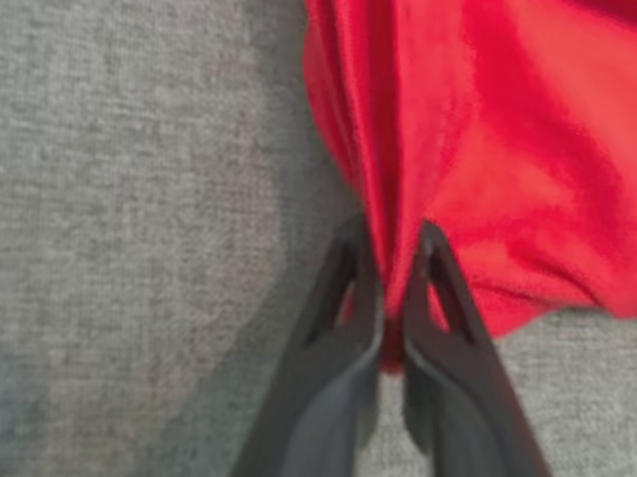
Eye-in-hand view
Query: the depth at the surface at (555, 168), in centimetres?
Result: 12.2 centimetres
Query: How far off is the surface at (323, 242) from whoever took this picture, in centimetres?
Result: 10.7 centimetres
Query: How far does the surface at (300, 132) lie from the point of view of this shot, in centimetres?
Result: 10.8 centimetres
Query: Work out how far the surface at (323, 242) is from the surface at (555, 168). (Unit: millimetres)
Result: 46 millimetres
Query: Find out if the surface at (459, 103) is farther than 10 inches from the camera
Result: No
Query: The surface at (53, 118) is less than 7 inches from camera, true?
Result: Yes
